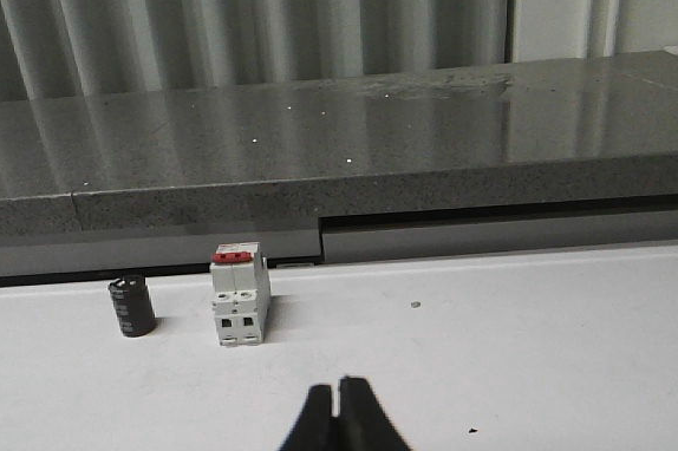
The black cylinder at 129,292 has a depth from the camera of 48.3 centimetres.
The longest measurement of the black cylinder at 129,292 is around 5.1 centimetres.
